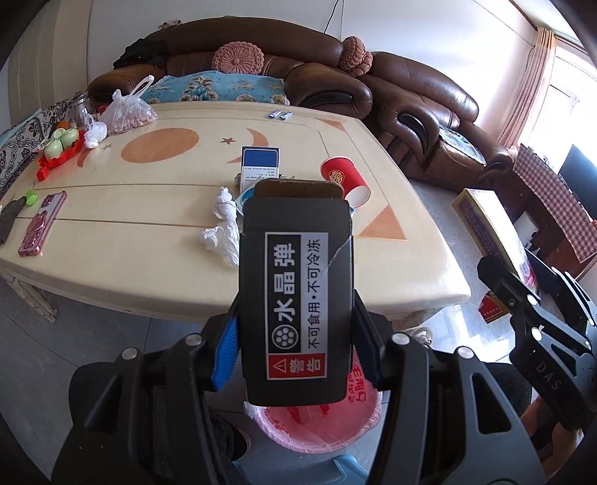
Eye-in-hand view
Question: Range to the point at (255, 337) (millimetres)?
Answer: About 92 mm

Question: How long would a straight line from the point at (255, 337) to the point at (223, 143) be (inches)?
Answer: About 19.8 in

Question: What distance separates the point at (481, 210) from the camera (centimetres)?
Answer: About 11.5 cm

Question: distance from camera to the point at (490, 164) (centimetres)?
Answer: About 135.8 cm

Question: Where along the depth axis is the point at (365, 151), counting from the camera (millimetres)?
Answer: About 603 mm

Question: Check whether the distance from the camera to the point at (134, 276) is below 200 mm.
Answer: No

